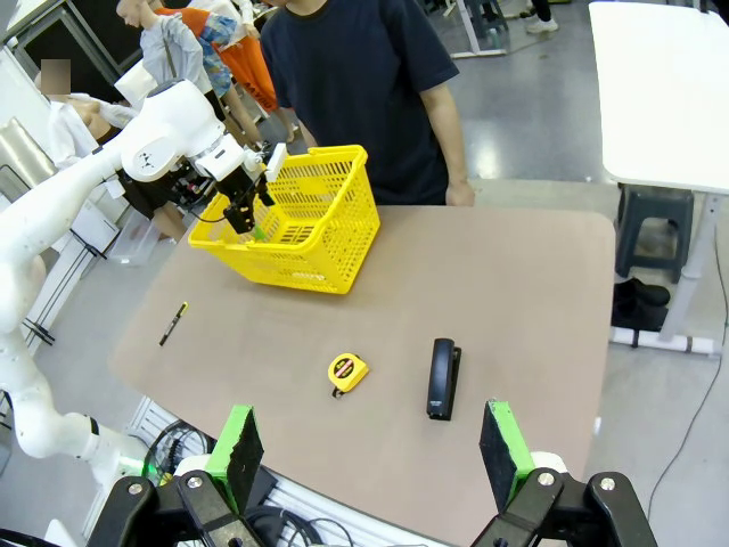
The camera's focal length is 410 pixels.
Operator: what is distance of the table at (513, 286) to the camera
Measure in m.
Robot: Roughly 0.664 m.
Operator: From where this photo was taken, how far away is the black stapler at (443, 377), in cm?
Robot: 57.5 cm, roughly.
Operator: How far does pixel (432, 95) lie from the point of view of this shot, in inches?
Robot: 34.4 in or so.
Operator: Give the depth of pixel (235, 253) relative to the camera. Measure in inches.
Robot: Around 29.7 in.
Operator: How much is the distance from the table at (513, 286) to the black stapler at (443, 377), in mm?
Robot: Looks like 208 mm.
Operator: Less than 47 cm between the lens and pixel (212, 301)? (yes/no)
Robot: no
